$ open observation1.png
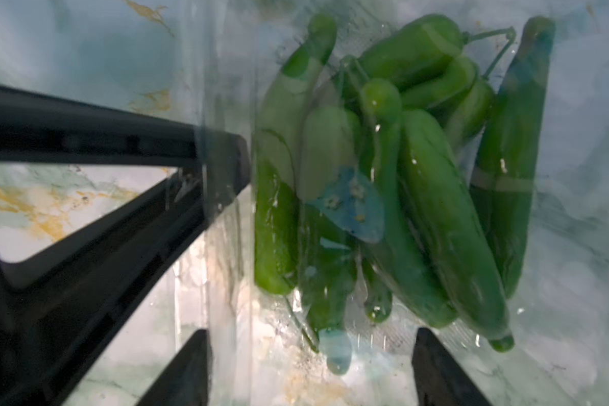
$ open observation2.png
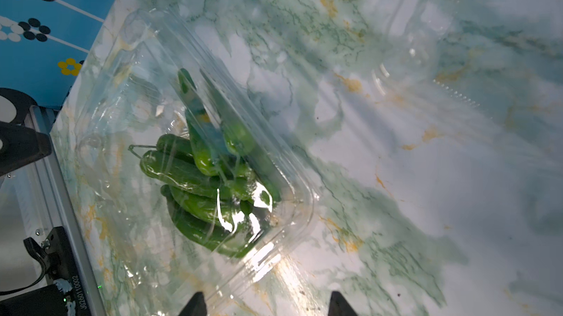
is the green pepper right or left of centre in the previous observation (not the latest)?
right

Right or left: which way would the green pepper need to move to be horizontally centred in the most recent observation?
right

